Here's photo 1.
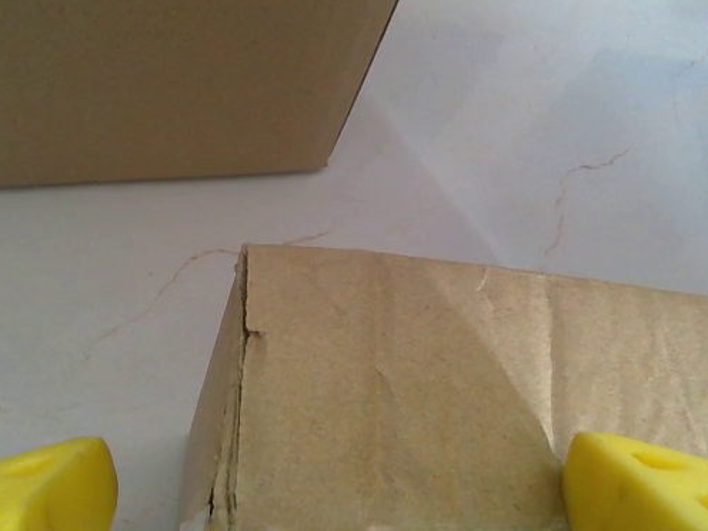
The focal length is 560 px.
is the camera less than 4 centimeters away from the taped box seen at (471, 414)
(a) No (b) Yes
(a)
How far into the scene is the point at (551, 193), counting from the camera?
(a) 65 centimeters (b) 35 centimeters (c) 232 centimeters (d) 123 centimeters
(b)
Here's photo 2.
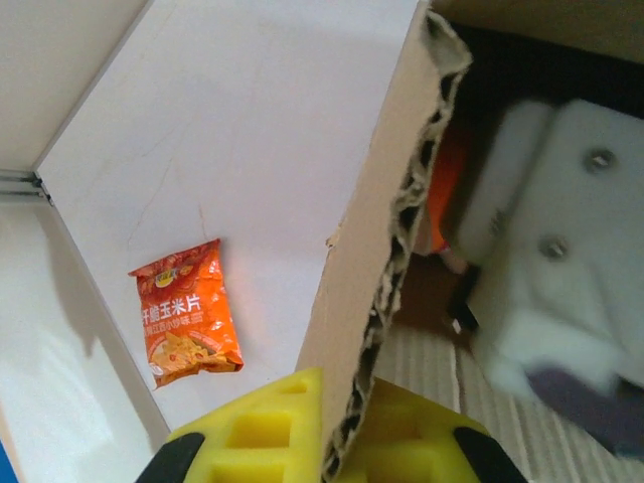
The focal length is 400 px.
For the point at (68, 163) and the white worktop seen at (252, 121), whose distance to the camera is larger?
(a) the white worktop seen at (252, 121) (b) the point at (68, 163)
(b)
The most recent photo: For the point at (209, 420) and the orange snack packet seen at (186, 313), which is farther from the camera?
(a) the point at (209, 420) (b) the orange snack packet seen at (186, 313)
(b)
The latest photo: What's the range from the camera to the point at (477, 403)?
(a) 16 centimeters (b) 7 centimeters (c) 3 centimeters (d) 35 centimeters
(a)
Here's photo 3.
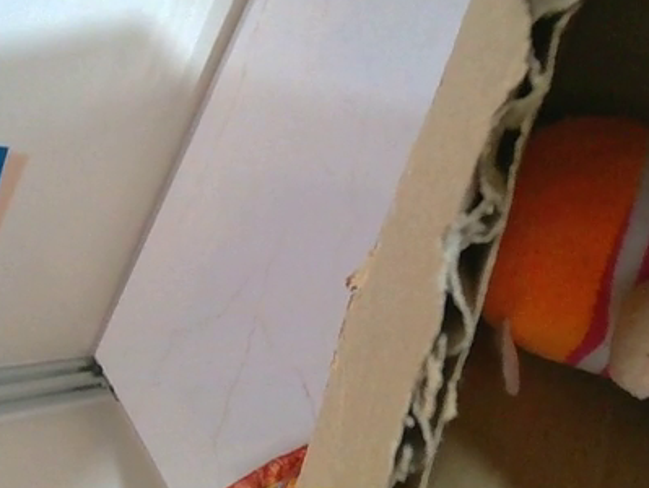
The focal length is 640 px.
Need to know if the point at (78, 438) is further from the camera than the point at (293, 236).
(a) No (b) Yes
(b)
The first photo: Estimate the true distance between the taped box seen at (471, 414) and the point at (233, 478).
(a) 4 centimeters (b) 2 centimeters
(a)
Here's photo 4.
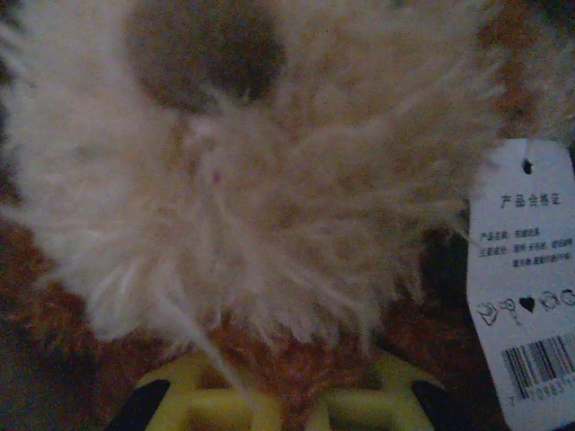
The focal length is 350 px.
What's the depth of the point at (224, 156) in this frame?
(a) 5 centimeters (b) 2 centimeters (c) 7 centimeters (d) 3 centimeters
(c)
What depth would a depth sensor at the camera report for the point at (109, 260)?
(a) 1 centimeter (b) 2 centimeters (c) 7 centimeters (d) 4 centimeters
(c)
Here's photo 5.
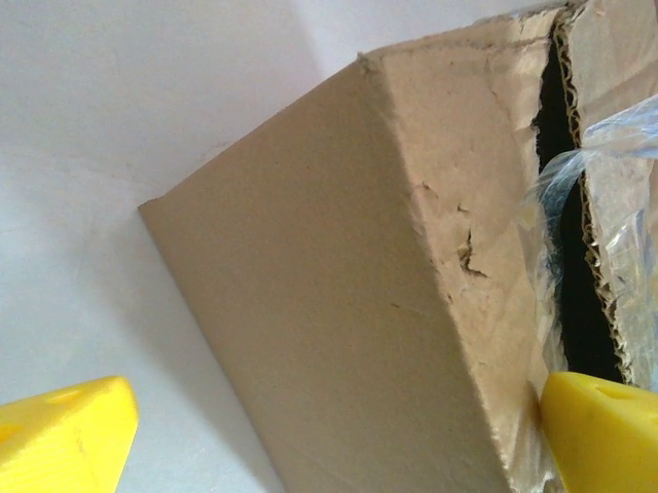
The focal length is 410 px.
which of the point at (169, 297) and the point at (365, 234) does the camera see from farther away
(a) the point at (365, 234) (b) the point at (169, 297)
(b)
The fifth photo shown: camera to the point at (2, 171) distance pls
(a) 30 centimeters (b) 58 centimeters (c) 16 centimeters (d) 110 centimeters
(c)
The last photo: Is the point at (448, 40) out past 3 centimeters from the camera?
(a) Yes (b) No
(a)
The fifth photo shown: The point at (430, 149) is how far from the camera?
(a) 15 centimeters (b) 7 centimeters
(b)
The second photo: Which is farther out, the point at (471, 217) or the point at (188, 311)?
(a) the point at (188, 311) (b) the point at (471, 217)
(a)
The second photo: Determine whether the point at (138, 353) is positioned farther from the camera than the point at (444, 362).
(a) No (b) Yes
(b)
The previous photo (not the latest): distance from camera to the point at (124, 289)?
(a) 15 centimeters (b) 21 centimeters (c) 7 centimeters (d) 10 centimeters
(c)
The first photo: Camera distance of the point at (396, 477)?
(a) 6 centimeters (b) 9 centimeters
(b)
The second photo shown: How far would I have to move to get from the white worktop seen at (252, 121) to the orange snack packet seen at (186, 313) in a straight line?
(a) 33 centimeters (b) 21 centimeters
(b)
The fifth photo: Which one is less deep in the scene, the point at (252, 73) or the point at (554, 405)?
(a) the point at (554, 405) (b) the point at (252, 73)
(a)
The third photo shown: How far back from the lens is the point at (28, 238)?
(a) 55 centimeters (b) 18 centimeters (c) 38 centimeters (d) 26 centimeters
(a)
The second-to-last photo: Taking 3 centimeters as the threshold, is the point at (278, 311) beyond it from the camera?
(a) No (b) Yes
(b)
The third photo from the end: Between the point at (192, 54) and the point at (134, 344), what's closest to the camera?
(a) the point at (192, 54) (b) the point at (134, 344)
(a)
